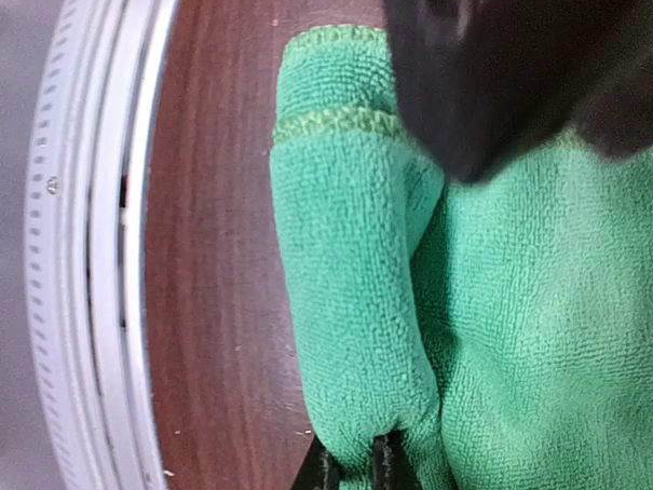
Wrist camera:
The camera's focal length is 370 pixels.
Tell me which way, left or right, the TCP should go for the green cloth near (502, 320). Easy: right.
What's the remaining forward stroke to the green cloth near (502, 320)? 0.8 centimeters along the approach axis.
